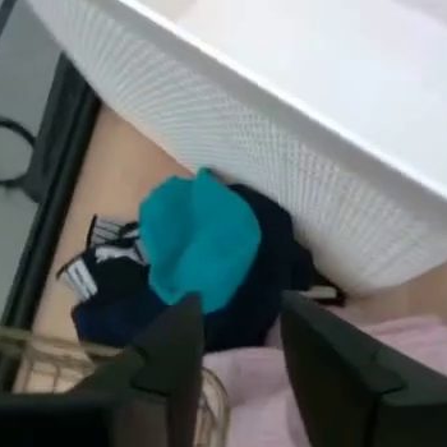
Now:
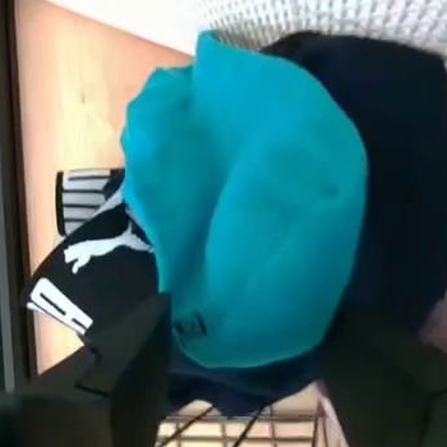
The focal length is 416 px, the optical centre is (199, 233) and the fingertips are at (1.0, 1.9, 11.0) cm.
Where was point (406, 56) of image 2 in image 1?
[281, 210]
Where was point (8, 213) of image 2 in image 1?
[51, 228]
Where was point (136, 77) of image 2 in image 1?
[160, 176]
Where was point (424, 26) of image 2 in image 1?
[288, 201]
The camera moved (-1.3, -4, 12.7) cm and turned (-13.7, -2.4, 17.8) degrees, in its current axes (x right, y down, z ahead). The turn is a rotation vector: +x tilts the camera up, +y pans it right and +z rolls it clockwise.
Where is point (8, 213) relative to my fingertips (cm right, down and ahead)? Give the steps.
In image 1: (51, 228)
Lens distortion: small
Corrected for the turn = (51, 228) rotated by (13.7, 2.4, -17.8) degrees = (58, 173)
Shift in x = 58 − 8 = 50 px
Pixels from centre = 58 − 199 = -141 px
Depth = (focal length × move right − pixels from centre × move ahead) / shift = (416 × (-1.3) − (-141) × 12.7) / 50 = (-540.8 − (-1790.7)) / 50 = 1249.9 / 50 = 25.0 cm
Right of the camera = (x − centre x) × depth / focal length = (8 − 199) × 25.0 / 416 = -11.5 cm
Down from the camera = (y − centre y) × depth / focal length = (213 − 233) × 25.0 / 416 = -1.2 cm
From the fingertips = (right, down, depth) − fingertips = (-11.5, -1.2, 25.0) − (1.0, 1.9, 11.0) = (-12.5, -3.1, 14.0) cm
Between the fingers? no
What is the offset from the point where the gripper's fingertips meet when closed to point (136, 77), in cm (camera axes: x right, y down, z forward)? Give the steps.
In image 1: (160, 176)
Lens distortion: small
Corrected for the turn = (160, 176) rotated by (13.7, 2.4, -17.8) degrees = (143, 85)
Shift in y = 85 − 77 = 8 px, too small to triangulate
Depth by eye ≈ 23.9 cm
Right of the camera = (x − centre x) × depth / focal length = (136 − 199) × 23.9 / 416 = -3.6 cm
Down from the camera = (y − centre y) × depth / focal length = (77 − 233) × 23.9 / 416 = -9.0 cm
From the fingertips = (right, down, depth) − fingertips = (-3.6, -9.0, 23.9) − (1.0, 1.9, 11.0) = (-4.6, -10.9, 12.9) cm
Between the fingers? no
